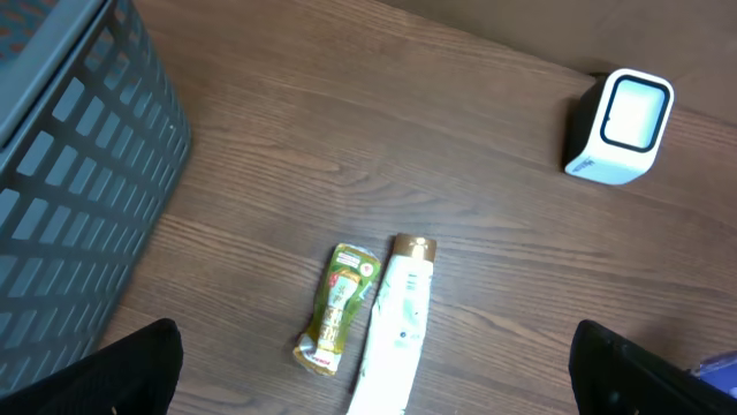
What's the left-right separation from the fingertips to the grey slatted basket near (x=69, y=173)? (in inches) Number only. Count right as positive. -7.7
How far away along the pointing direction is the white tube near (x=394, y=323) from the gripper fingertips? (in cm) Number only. 24.1
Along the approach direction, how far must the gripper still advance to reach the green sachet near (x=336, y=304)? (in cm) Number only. 23.0
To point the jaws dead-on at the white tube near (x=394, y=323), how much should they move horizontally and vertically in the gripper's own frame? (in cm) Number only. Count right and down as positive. 2.7, 21.9
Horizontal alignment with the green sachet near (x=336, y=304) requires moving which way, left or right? left
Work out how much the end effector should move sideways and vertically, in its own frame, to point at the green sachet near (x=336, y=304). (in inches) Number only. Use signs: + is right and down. -1.3, 7.3
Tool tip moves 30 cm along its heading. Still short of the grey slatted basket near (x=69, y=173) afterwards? no
